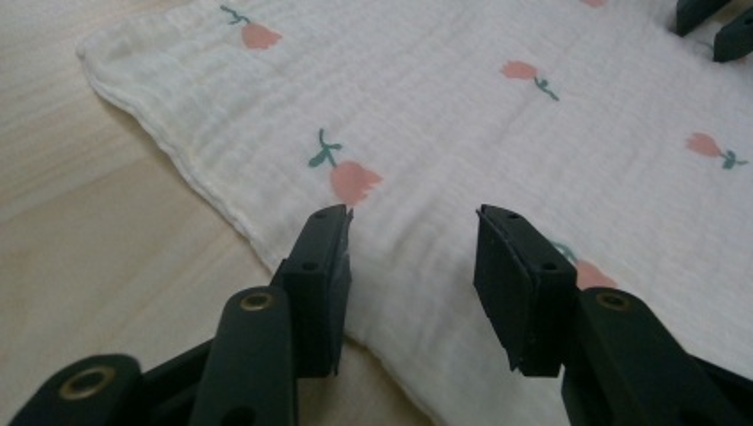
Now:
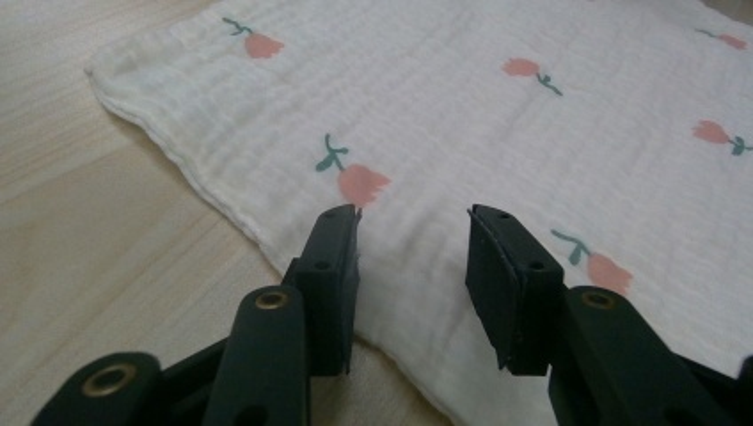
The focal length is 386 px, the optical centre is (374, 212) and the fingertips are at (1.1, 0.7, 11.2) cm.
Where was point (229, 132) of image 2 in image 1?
[223, 124]
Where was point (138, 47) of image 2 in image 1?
[133, 31]
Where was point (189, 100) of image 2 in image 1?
[183, 89]
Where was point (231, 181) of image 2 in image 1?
[224, 174]
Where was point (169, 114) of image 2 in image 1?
[162, 103]
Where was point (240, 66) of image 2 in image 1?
[236, 56]
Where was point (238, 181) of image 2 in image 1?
[231, 175]
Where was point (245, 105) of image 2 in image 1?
[240, 97]
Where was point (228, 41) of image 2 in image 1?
[225, 30]
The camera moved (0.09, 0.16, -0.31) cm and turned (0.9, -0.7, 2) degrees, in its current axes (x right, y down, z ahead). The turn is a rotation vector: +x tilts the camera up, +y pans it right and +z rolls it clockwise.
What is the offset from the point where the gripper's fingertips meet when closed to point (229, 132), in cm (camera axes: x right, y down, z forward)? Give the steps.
Same point in image 1: (223, 124)
Lens distortion: small
Without the rotation = (223, 124) rotated by (-0.9, 0.7, -2) degrees = (226, 136)
Parallax in y = 136 - 132 = 4 px, too small to triangulate
Depth ≈ 12.0 cm
Right of the camera = (x - centre x) · depth / focal length = (229 - 374) · 12.0 / 386 = -4.5 cm
Down from the camera = (y - centre y) · depth / focal length = (132 - 212) · 12.0 / 386 = -2.5 cm
From the fingertips = (right, down, depth) - fingertips = (-4.5, -2.5, 12.0) - (1.1, 0.7, 11.2) = (-5.6, -3.2, 0.8) cm
Between the fingers? no
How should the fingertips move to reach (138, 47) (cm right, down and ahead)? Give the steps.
Same point in image 1: (133, 31)
Lens distortion: small
Without the rotation = (133, 31) rotated by (-0.9, 0.7, -2) degrees = (135, 48)
Parallax in x = 135 - 138 = -3 px, too small to triangulate
Depth ≈ 13.9 cm
Right of the camera = (x - centre x) · depth / focal length = (138 - 374) · 13.9 / 386 = -8.5 cm
Down from the camera = (y - centre y) · depth / focal length = (47 - 212) · 13.9 / 386 = -5.9 cm
From the fingertips = (right, down, depth) - fingertips = (-8.5, -5.9, 13.9) - (1.1, 0.7, 11.2) = (-9.6, -6.6, 2.7) cm
Between the fingers? no
